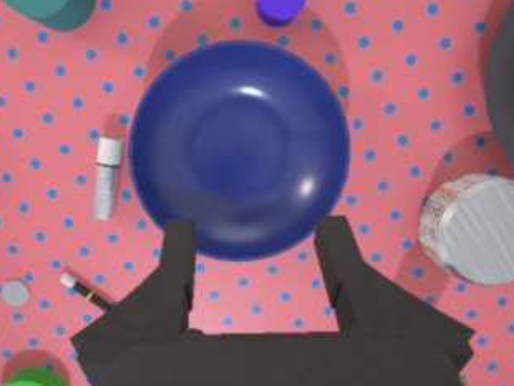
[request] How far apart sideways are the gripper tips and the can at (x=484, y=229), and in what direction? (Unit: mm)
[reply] 186 to the right
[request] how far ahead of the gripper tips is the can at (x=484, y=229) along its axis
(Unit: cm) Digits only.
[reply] 10.6
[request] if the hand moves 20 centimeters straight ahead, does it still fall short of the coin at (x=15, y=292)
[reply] no
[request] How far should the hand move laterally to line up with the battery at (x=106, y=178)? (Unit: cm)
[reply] 10.1 to the left
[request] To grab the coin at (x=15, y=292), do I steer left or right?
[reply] left
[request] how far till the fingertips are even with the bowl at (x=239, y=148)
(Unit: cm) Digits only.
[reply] 16.3
